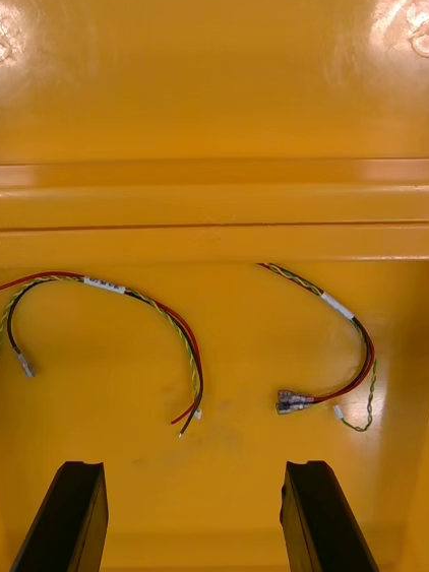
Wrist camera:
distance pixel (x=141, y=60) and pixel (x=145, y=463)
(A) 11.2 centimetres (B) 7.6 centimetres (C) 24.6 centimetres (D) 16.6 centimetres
(C)
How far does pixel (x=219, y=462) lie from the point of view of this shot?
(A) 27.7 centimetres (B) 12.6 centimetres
(A)
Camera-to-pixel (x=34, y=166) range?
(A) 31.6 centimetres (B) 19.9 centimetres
(B)
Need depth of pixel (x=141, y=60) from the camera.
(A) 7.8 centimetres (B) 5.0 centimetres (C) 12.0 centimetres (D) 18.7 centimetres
(D)
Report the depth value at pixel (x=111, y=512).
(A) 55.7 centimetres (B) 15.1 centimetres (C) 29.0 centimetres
(C)
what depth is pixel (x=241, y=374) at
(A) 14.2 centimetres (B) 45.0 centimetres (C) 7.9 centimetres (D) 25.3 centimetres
(D)
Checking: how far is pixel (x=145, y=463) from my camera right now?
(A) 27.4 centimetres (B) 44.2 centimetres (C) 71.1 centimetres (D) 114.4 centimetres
(A)
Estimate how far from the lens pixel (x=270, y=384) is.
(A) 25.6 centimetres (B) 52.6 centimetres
(A)
